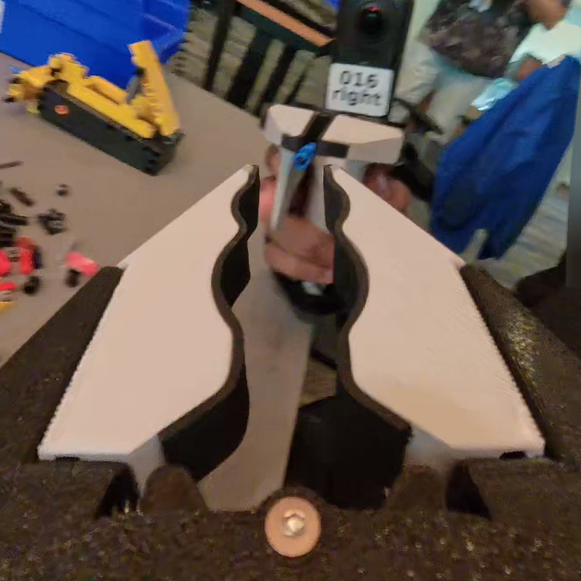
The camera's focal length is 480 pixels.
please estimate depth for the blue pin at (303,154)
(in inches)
The blue pin at (303,154) lies at roughly 6.4 in from the camera.
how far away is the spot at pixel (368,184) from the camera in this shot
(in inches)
From the lens, the spot at pixel (368,184) is about 9.8 in away.
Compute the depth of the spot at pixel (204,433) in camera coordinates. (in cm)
Along the camera's viewing axis, the spot at pixel (204,433) is 7.3 cm out.
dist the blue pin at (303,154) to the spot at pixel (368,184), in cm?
The distance of the blue pin at (303,154) from the spot at pixel (368,184) is about 9.4 cm.
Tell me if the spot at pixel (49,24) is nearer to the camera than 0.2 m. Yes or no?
No
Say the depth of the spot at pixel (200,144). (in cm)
In this image, the depth of the spot at pixel (200,144) is roughly 47.2 cm.
